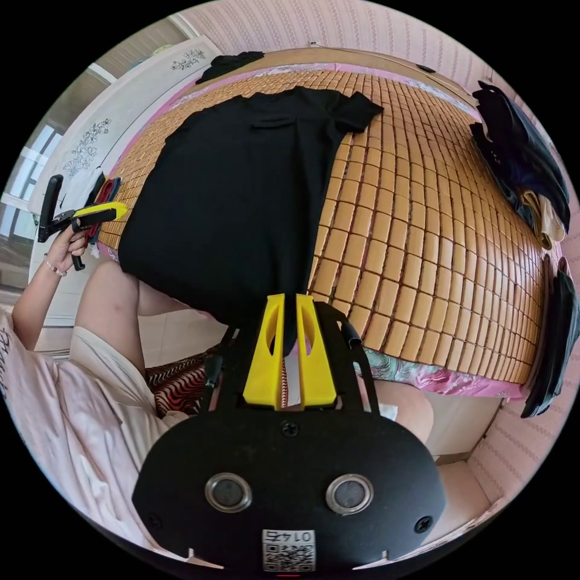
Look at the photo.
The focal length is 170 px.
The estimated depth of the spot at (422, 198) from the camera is 15.8 cm.
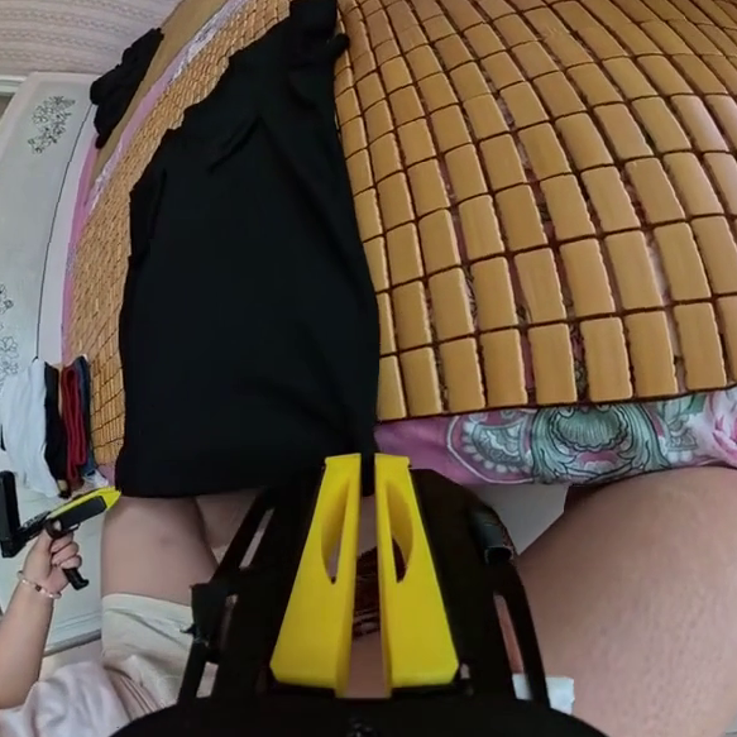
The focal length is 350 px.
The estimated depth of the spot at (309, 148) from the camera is 24.8 cm.
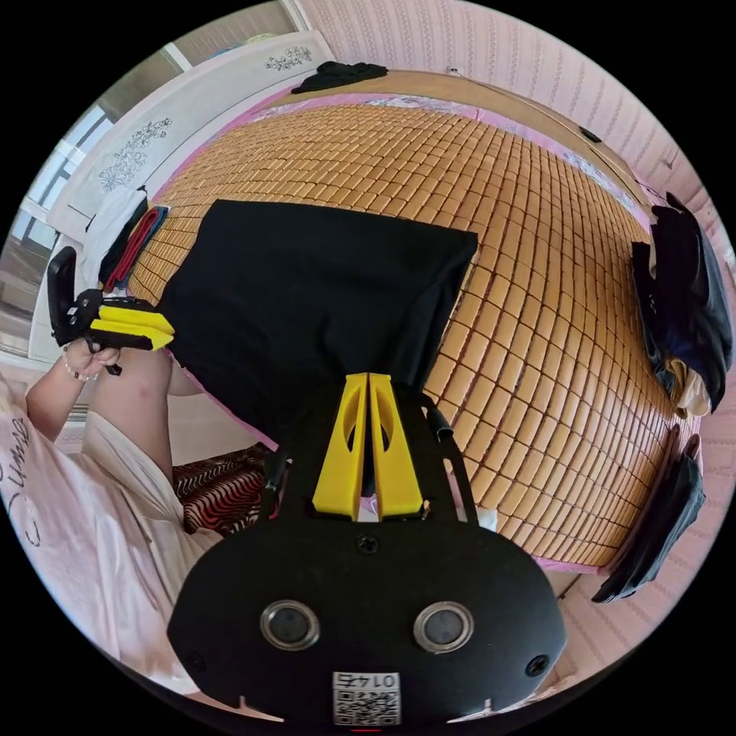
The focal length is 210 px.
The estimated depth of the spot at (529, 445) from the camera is 17.9 cm.
